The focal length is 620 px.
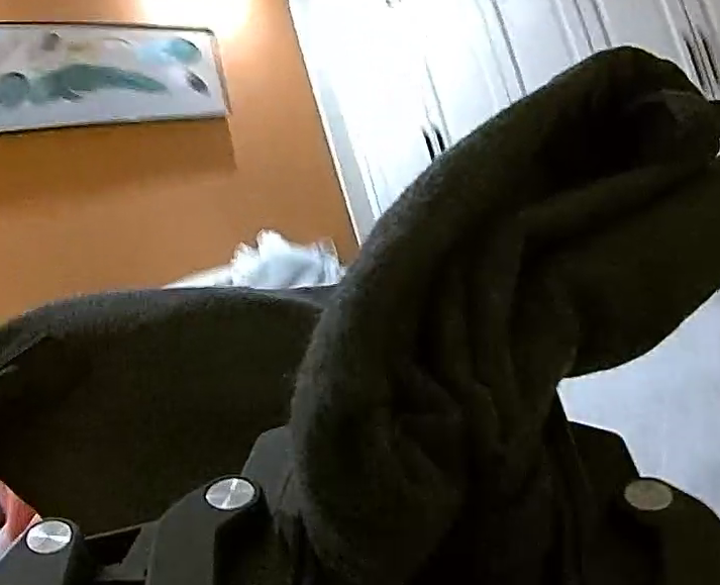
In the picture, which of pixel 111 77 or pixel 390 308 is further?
pixel 111 77

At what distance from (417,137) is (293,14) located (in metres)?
0.877

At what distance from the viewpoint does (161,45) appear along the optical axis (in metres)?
2.175

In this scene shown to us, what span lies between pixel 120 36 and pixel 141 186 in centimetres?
56.9

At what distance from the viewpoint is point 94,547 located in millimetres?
76

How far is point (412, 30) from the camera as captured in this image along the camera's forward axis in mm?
2615

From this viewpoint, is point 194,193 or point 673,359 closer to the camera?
point 673,359

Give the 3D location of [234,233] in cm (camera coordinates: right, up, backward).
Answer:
(-48.4, 21.7, -236.1)

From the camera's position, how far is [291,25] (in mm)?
2787

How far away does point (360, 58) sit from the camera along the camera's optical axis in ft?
9.243

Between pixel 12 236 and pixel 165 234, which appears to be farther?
pixel 165 234

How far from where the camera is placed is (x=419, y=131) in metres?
2.732

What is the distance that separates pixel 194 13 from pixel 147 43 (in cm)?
32.1

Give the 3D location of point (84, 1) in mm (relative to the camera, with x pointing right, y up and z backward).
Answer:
(-1046, 1014, -1942)

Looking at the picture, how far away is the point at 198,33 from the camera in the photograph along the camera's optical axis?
91.23 inches

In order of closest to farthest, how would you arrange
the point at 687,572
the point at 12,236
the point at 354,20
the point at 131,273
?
the point at 687,572 → the point at 12,236 → the point at 131,273 → the point at 354,20

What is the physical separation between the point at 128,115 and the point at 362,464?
2.227 m

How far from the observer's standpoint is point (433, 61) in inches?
102.20

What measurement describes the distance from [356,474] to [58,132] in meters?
2.088

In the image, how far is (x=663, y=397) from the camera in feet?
3.345

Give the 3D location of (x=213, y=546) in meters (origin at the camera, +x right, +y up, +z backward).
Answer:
(-0.019, -0.032, -0.072)

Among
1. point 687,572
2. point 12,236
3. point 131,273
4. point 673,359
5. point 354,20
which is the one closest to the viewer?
point 687,572

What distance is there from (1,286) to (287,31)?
1.807 metres
